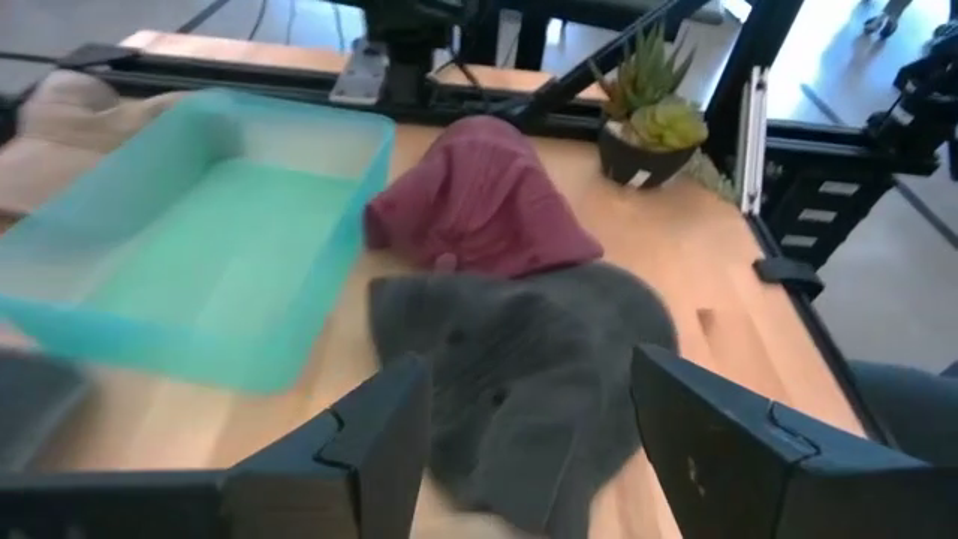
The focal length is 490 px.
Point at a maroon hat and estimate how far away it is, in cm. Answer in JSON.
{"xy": [470, 214], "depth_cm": 38.5}
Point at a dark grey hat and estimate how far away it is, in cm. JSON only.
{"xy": [527, 339], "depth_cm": 29.4}
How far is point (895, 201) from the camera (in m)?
2.080
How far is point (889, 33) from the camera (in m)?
3.635
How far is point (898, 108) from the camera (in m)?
0.573
